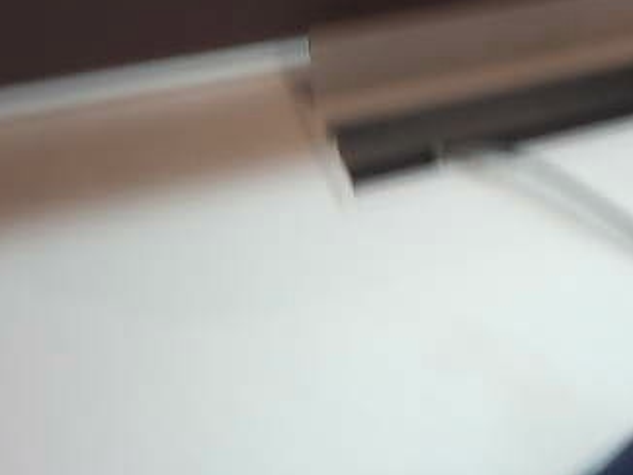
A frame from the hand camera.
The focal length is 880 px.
Query: Depth of the spot at pixel 86,343 from the viewer? In cm, please.
Result: 54.9 cm
Query: What margin of depth does the spot at pixel 38,36 have over the spot at pixel 376,452? In cm, please.
Result: 11.5 cm
Query: what is distance of the spot at pixel 32,176 to the camera
In cm, please.
Result: 63.3 cm
Query: Depth to the spot at pixel 147,79, please. In cm, please.
Result: 68.8 cm
Query: Less than 100 cm between the lens and the spot at pixel 385,415? Return a boolean.
Result: true
Query: distance the spot at pixel 38,36 and the spot at pixel 88,43
In cm, please.
Result: 3.3 cm
Query: Quick one: depth of the spot at pixel 88,43? In cm, please.
Result: 63.4 cm
